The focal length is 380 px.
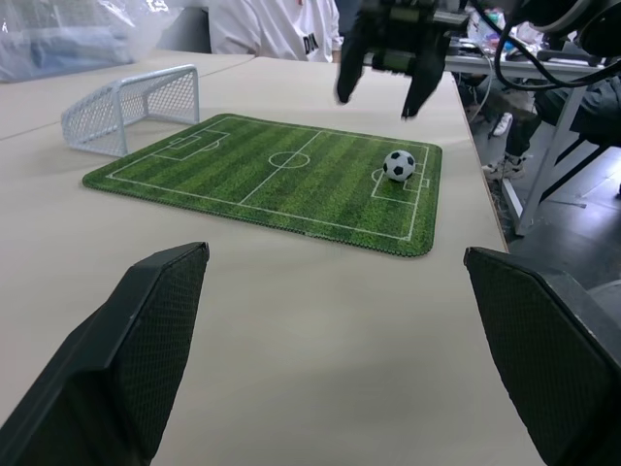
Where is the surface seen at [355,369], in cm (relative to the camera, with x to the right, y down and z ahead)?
(1.6, 4.9, 13.8)

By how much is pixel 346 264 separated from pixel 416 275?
0.035 meters

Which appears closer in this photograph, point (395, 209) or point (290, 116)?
point (395, 209)

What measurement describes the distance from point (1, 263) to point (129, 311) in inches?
6.61

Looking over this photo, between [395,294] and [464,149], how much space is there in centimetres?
22.5

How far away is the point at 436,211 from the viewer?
0.242m

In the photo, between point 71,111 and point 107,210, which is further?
point 71,111

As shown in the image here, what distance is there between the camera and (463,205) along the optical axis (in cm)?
25.4

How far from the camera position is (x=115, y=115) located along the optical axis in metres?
0.275

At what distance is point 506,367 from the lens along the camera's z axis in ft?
0.265

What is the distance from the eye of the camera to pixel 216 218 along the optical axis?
226 mm

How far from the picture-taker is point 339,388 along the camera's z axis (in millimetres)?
131

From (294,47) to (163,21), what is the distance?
48.4 cm

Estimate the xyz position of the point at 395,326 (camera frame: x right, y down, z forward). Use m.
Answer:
(0.035, 0.038, 0.156)

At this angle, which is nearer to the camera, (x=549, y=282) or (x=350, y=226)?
(x=549, y=282)

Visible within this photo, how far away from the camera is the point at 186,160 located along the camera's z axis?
0.956ft

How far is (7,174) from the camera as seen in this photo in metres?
0.265

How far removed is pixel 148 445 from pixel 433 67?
28.6 cm

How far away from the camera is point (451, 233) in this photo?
0.728 ft

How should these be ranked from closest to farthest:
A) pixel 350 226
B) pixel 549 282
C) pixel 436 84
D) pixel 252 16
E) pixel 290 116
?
pixel 549 282 → pixel 350 226 → pixel 436 84 → pixel 290 116 → pixel 252 16

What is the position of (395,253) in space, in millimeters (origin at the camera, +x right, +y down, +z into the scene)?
(45, 10, 200)

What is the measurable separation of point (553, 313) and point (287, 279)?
0.127m

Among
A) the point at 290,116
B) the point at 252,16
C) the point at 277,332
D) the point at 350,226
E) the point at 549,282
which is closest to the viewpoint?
the point at 549,282
